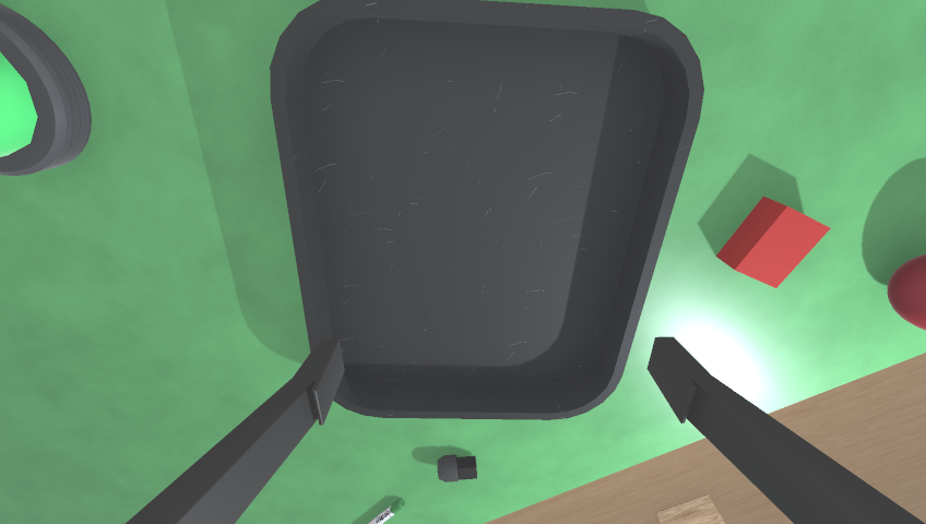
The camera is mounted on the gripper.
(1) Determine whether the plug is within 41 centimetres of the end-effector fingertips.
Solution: Yes
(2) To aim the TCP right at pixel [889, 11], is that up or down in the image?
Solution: Up
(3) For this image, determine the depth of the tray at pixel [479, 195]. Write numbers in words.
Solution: Twenty-six centimetres
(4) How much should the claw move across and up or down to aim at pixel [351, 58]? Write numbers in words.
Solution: Left: seven centimetres and up: eight centimetres
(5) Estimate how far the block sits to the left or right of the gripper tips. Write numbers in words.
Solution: Right: nineteen centimetres
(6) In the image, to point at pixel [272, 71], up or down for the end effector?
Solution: Up
